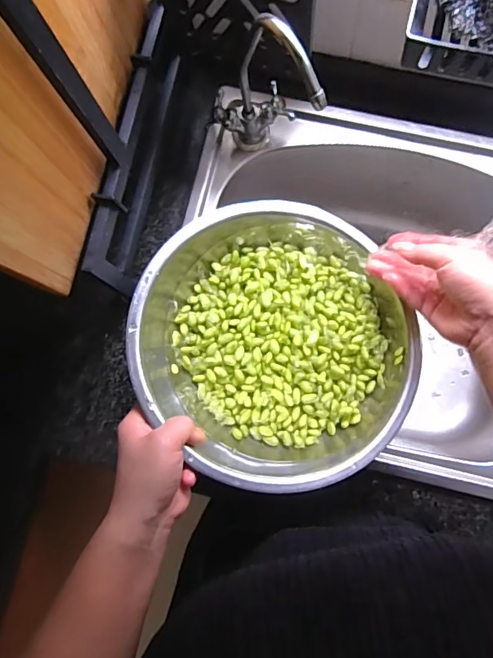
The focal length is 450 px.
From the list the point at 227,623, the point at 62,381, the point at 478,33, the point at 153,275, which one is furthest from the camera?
the point at 62,381

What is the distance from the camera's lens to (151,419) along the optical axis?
372 millimetres

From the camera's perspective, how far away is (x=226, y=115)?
50.3 centimetres

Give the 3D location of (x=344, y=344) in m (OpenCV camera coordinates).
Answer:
(0.096, 0.017, 0.428)

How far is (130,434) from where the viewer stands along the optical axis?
35.8 cm

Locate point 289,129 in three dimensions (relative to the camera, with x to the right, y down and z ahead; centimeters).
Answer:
(5.3, -23.4, 54.4)

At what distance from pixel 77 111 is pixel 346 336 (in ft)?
0.948

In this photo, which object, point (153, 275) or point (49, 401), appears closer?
point (153, 275)

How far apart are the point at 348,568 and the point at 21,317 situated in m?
0.443

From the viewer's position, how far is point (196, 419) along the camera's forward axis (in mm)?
424

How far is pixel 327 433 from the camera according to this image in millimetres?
428

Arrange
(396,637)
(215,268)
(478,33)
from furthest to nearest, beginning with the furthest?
(215,268), (478,33), (396,637)

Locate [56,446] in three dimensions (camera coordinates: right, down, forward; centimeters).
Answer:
(-21.7, 13.7, 52.2)

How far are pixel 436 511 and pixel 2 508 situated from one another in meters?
0.491

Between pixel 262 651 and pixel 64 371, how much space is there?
393 mm

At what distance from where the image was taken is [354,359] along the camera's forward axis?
429 mm

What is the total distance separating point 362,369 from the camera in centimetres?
42.9

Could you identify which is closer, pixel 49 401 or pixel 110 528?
pixel 110 528

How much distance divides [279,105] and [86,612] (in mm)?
501

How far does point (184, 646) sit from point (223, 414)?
214 mm

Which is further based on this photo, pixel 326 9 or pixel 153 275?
pixel 326 9

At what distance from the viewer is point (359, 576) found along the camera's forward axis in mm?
254

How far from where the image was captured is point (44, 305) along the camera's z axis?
20.82 inches
